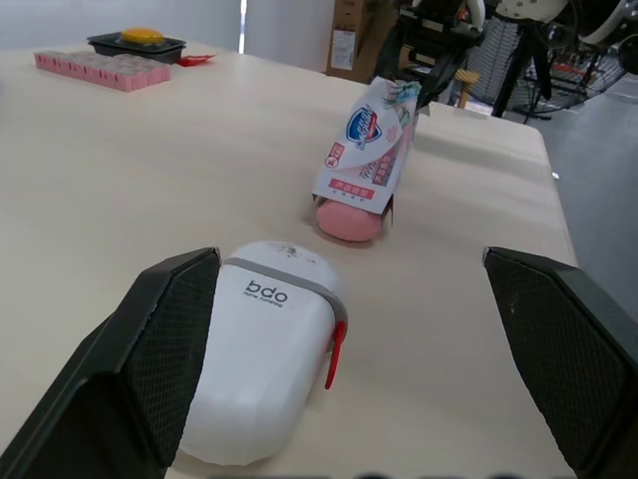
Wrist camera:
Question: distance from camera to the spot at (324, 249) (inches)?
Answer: 10 inches

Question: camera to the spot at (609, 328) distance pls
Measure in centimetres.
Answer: 6 centimetres

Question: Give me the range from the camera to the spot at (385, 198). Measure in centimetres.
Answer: 28 centimetres

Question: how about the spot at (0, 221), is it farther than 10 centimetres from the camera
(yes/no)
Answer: yes

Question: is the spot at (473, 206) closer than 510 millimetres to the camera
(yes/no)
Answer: yes

